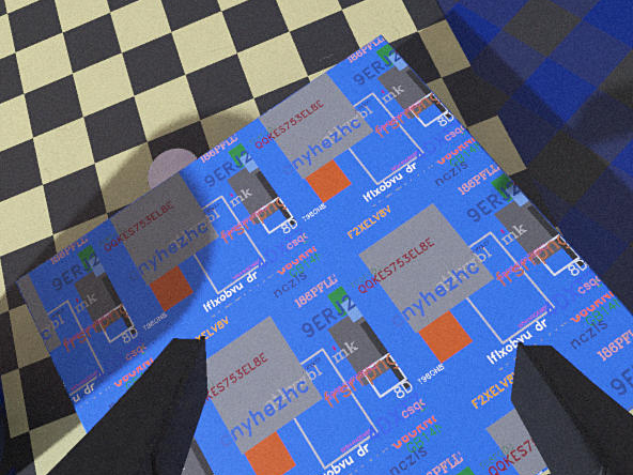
How far back from the lens is the box at pixel (339,299)? Use centimetres. Round it. Leave out the unit.
Answer: 21
Identify the one closer to the camera: point (518,208) or the coin at pixel (168,165).
Answer: point (518,208)
how far between point (311,427) and the box at pixel (339,299)
Use centimetres. Round it. Leave out the unit.
Answer: 4
I'd like to know how much farther point (48,410) is than point (311,427) from where the camera is. Use centimetres. Round it. Leave out the unit.
Answer: 5
how far the coin at pixel (168,165) from point (283,226)
Use centimetres. Round it. Leave out the unit.
Answer: 8
Point (283,226) — depth? Use centimetres. Round it. Leave out the unit.
Answer: 22
Is the distance from the camera to point (523,236) greater than the distance to point (12,43)?
Answer: nope
Need depth of point (290,33) from the camera. Use centimetres. Round it. Leave out the unit.
Answer: 28
